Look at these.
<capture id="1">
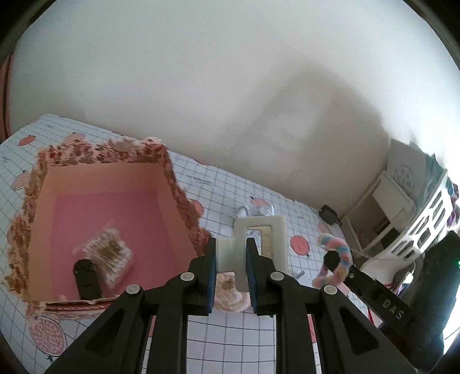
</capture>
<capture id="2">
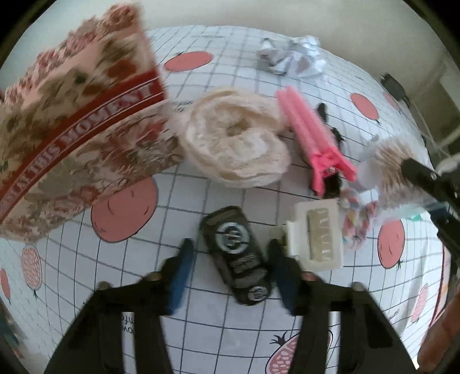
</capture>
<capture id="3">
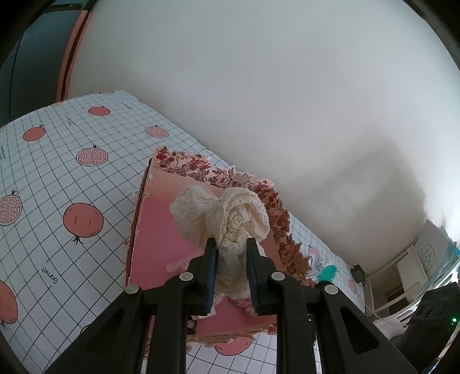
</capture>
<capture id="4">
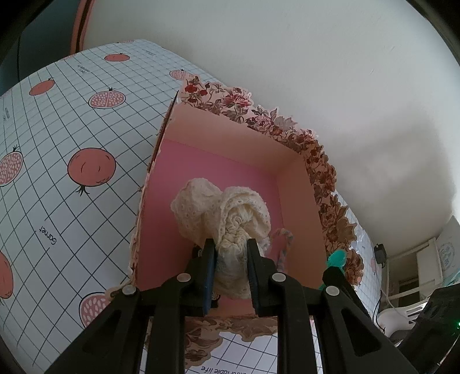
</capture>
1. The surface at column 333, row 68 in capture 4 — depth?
About 12.8 inches.
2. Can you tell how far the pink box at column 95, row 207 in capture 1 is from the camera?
Depth: 9.9 inches.
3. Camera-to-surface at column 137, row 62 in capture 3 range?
It's 18.0 inches away.
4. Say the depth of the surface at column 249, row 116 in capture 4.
About 8.9 inches from the camera.
